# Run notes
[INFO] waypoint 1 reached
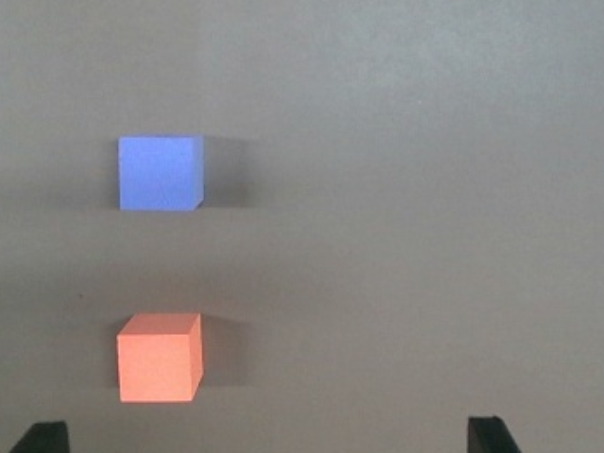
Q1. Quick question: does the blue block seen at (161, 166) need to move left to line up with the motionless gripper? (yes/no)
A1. No

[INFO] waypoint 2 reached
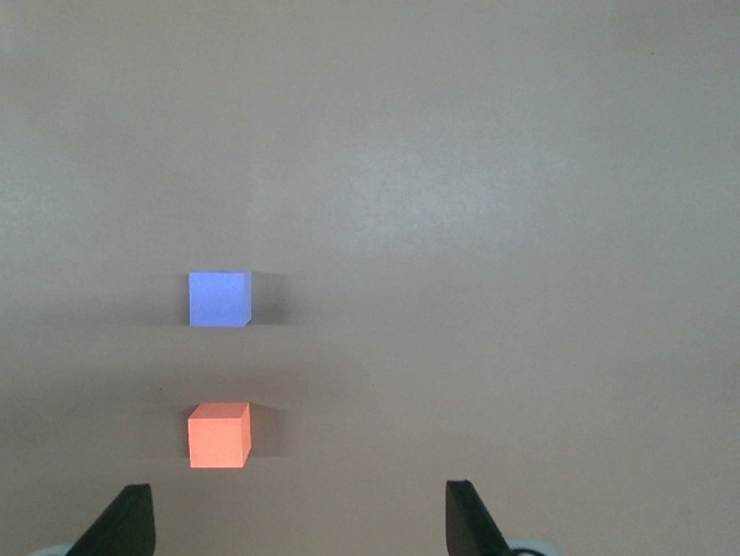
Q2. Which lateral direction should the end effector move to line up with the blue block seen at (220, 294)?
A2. Left

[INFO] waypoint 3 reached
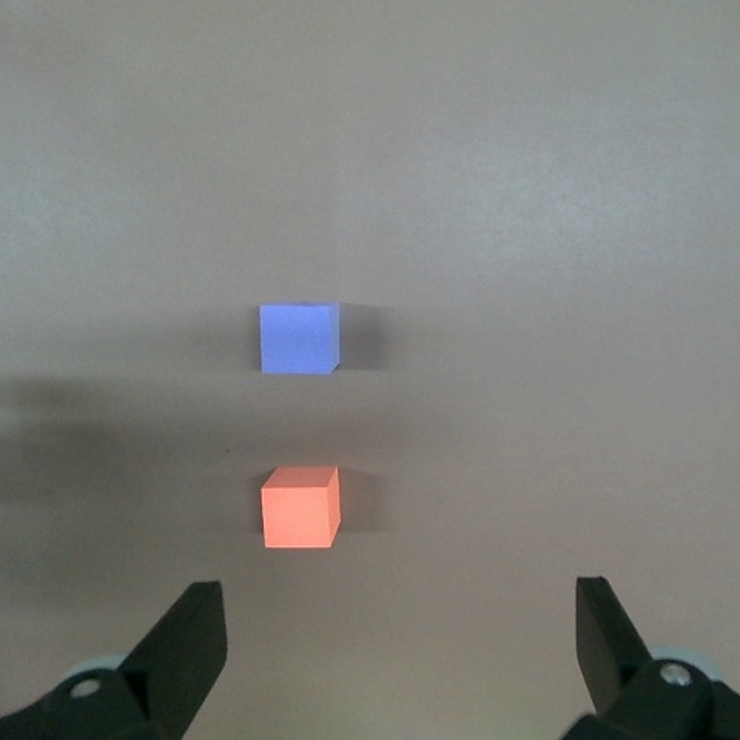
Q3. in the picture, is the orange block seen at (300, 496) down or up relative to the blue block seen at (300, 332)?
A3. Down

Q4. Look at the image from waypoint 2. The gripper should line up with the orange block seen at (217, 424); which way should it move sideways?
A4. Left

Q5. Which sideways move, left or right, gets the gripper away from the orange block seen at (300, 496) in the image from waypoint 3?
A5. Right

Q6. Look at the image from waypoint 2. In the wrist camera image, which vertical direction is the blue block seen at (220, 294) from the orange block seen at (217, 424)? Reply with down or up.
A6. Up

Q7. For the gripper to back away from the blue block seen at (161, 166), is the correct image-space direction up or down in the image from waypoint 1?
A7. Down

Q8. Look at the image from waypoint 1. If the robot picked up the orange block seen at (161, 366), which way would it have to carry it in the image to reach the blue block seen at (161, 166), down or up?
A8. Up

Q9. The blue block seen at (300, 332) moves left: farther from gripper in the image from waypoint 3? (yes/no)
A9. Yes

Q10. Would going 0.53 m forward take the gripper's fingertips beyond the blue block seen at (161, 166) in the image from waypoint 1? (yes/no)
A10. Yes

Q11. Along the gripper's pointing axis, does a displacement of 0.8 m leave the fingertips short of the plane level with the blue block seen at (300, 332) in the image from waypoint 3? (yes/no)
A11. No

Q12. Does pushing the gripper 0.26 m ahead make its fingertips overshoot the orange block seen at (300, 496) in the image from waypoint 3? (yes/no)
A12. No

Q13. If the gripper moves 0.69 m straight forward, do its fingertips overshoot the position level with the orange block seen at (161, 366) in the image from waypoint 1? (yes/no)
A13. Yes

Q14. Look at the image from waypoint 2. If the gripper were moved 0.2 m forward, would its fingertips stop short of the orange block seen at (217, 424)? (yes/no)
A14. Yes

